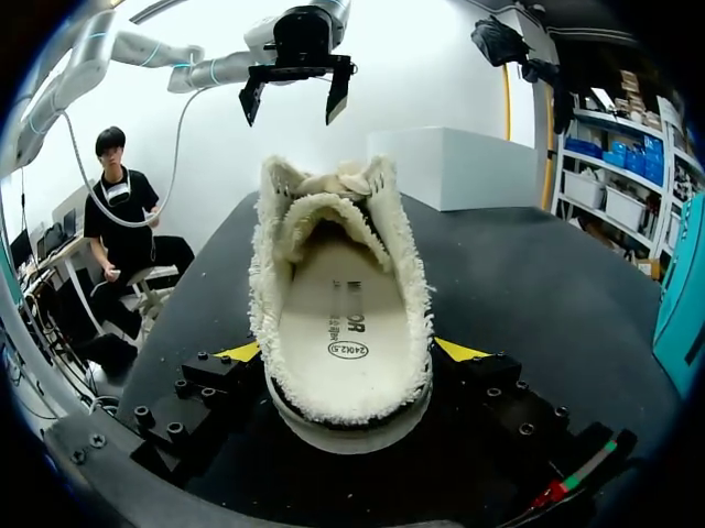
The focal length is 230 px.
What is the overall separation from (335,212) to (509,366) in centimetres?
11.7

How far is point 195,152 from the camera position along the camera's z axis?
1.126 metres

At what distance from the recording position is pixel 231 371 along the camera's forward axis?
0.231 feet

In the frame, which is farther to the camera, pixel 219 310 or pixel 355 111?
pixel 355 111

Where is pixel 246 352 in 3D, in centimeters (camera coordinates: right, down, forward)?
(-5.0, 4.2, 9.3)

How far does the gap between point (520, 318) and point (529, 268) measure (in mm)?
90

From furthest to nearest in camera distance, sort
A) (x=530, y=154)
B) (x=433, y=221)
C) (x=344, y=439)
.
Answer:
1. (x=530, y=154)
2. (x=433, y=221)
3. (x=344, y=439)

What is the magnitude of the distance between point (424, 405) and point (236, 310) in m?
0.148

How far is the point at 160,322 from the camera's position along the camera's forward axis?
144mm

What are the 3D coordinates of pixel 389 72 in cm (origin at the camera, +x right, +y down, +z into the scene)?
(23.8, -129.4, 118.4)

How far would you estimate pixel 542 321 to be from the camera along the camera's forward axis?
0.129 metres

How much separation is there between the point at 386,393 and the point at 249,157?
60.90 inches

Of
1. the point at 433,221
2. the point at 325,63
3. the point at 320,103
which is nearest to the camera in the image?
the point at 325,63

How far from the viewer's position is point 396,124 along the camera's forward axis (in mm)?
1381

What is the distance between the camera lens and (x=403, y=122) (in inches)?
54.28

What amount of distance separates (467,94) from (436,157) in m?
1.646

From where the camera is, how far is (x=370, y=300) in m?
0.120

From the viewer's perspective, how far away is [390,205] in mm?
115

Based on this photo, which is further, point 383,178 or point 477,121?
point 477,121

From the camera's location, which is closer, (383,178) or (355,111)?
(383,178)

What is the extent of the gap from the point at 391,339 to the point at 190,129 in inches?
65.57

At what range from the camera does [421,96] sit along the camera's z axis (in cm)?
128.9

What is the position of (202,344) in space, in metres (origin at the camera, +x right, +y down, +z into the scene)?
(-0.105, 0.058, 0.129)
